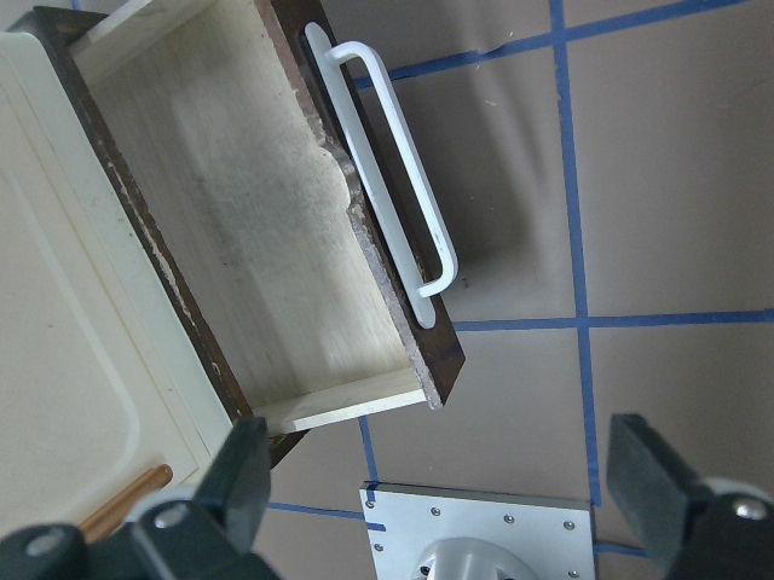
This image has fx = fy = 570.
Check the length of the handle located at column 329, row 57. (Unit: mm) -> 161 mm
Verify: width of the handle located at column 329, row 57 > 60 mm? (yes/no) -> No
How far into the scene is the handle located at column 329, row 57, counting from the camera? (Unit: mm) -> 343 mm
